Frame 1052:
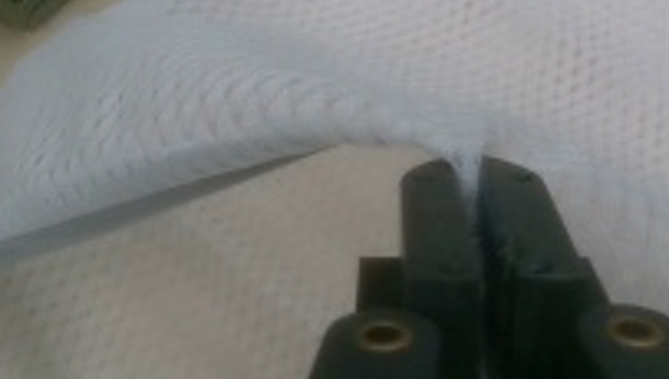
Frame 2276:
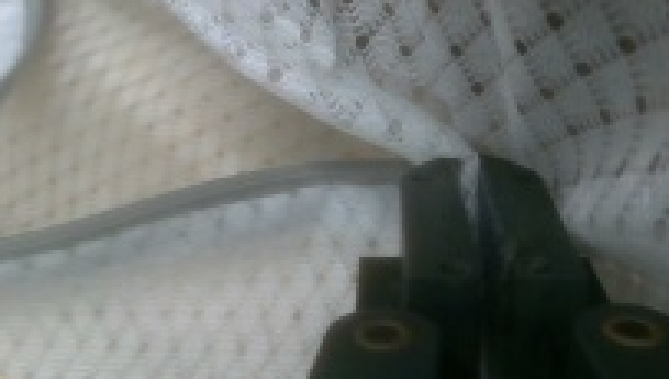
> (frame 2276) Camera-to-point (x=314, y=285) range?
14.6 cm.
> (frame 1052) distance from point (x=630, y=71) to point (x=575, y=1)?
3.7 cm.
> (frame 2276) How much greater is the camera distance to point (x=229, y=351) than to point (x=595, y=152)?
4.5 cm.
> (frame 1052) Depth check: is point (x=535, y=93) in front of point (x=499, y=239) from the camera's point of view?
No.
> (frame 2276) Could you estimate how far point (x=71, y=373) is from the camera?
16.4 cm.
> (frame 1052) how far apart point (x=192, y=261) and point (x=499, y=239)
17.7 cm.
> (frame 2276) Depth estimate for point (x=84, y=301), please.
16.1 cm.
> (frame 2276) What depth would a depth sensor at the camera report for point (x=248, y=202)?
15.0 cm.
